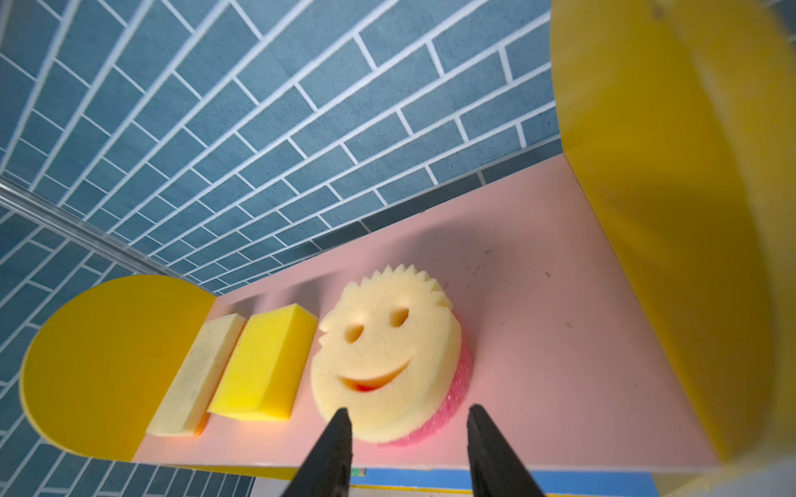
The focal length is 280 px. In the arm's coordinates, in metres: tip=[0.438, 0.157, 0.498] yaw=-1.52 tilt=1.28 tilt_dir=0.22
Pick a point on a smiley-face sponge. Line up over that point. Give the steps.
Smiley-face sponge: pixel (388, 352)
Spot straight below the gripper: (480, 463)
Offset right in the picture ≈ -0.032 m
Offset up in the picture ≈ 0.048 m
Picture right, in the arm's axes = (cos(yaw), sin(yaw)) = (cos(-1.52), sin(-1.52)) = (0.051, -0.999)
Picture up, in the arm's axes = (-sin(yaw), cos(yaw)) = (0.999, 0.051)
Move = offset right × picture right + offset up × picture up = -0.032 × (0.051, -0.999) + 0.048 × (0.999, 0.051) = (0.046, 0.034) m
Goal = tip + move = (0.438, 0.157) + (0.046, 0.034) = (0.484, 0.191) m
Distance to move = √(0.046² + 0.034²) = 0.057 m
Lined up before moving (within 0.02 m)? 0.057 ≥ 0.02, so no
